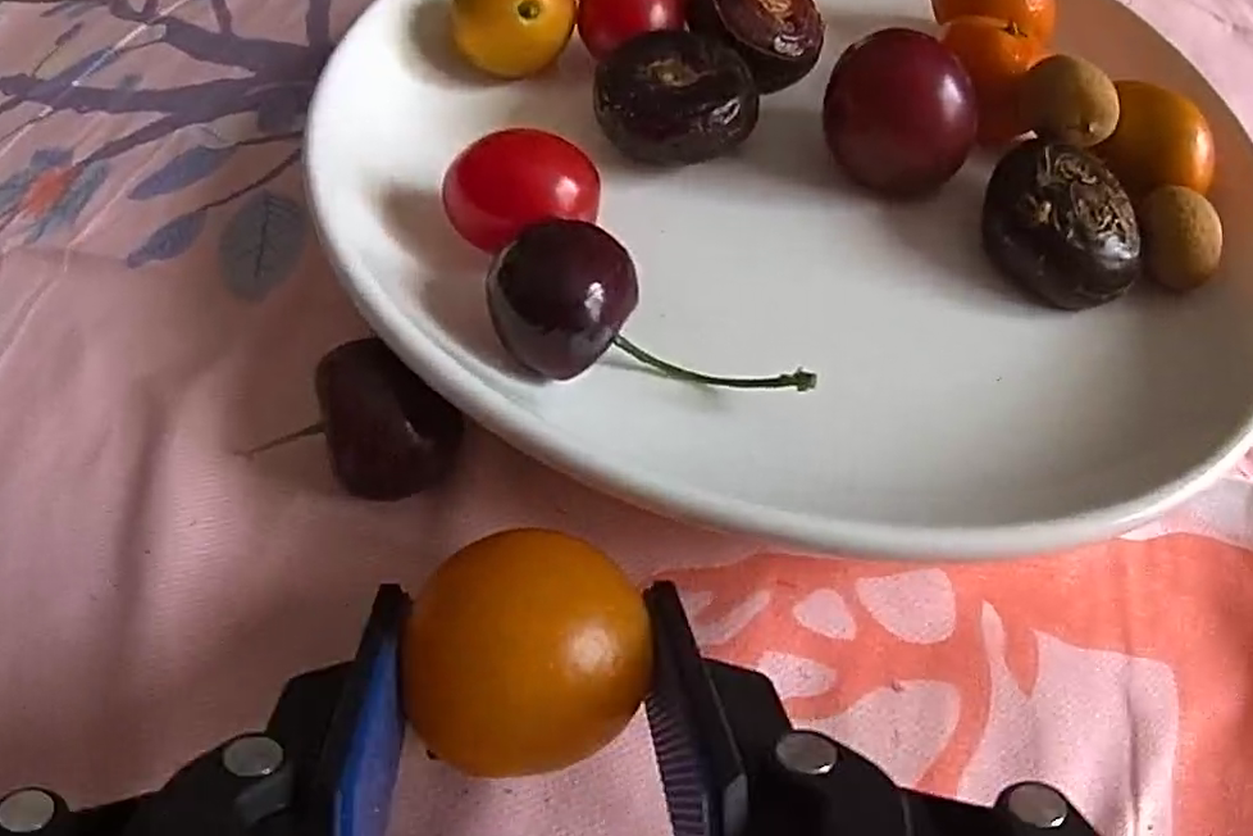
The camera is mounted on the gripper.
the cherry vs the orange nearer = orange
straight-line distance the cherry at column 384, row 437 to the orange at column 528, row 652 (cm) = 6
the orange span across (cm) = 3
